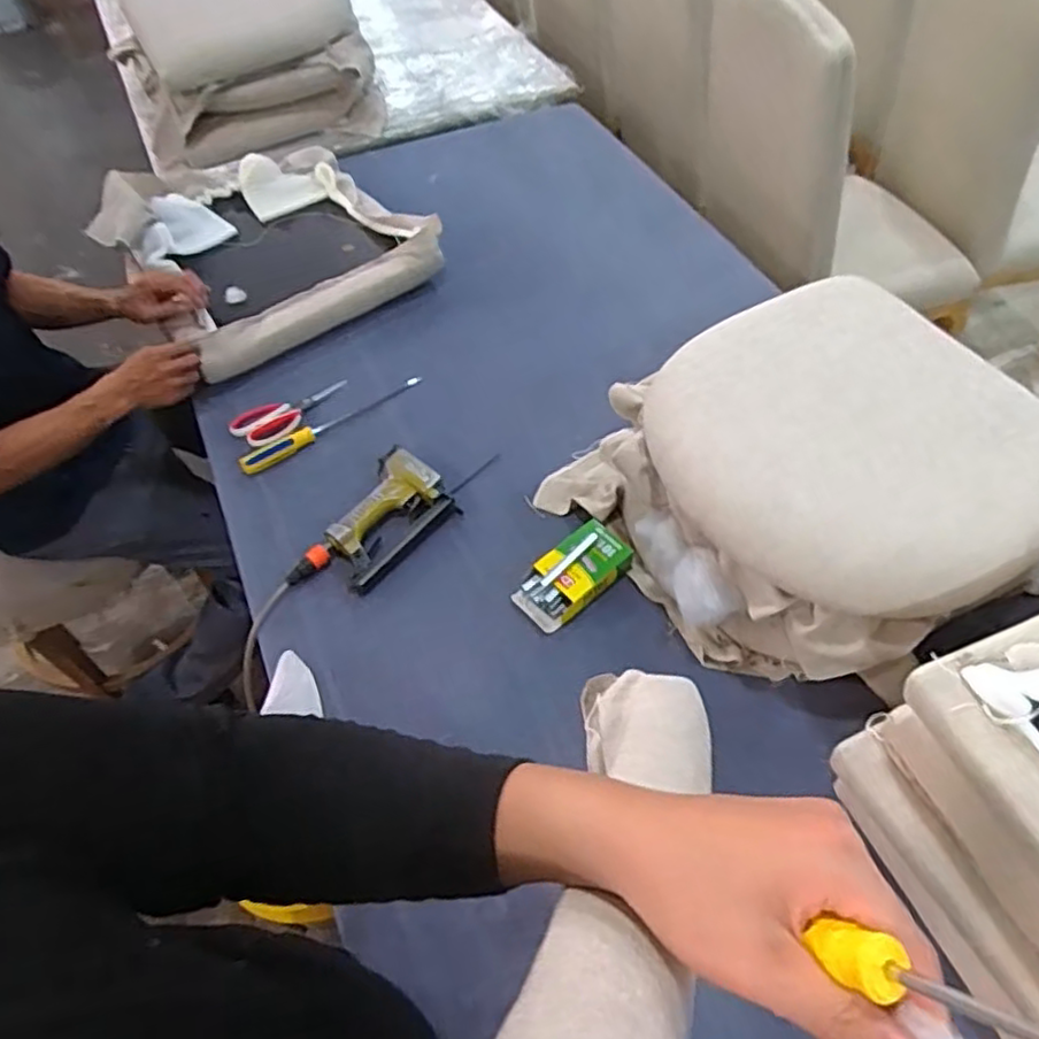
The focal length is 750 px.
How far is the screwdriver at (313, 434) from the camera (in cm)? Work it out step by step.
Edge pixels: (241, 470), (421, 380)
Actual size parallel to the image plane ~ 30.5 cm
Size in pixels = sqrt((421 - 241)**2 + (470 - 380)**2) = 201 px
Depth = focal length * actual size / size in pixels = 750 * 30.5 / 201 = 113.8 cm
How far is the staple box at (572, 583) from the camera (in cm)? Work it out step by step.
Edge pixels: (525, 616), (617, 535)
Actual size parallel to the image plane ~ 15.6 cm
Size in pixels = sqrt((617 - 525)**2 + (616 - 535)**2) = 123 px
Depth = focal length * actual size / size in pixels = 750 * 15.6 / 123 = 95.1 cm
